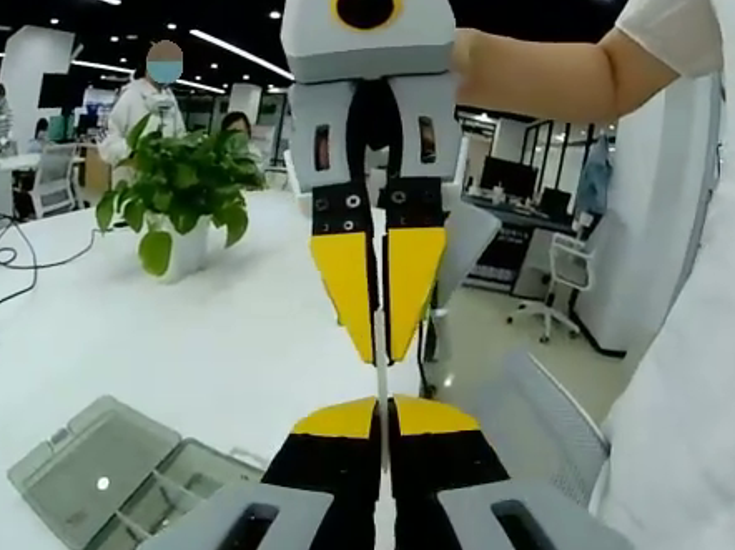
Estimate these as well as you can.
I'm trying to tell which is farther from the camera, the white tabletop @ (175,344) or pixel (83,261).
pixel (83,261)
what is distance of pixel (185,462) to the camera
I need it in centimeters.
24.9
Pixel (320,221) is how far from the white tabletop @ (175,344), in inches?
16.8
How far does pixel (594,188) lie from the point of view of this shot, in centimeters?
228.0
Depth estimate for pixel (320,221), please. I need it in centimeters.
13.0
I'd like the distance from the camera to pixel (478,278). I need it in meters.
2.996
